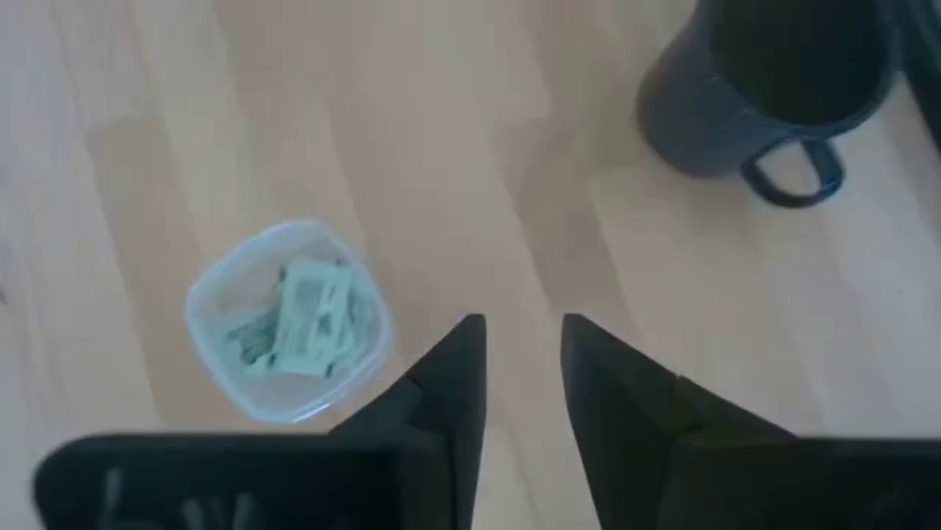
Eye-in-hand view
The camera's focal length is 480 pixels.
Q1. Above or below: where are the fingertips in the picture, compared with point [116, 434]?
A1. Above

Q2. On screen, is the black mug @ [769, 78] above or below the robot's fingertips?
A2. Above

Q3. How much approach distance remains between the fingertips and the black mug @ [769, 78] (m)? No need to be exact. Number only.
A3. 0.22

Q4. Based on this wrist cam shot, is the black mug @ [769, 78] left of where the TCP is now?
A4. Nope

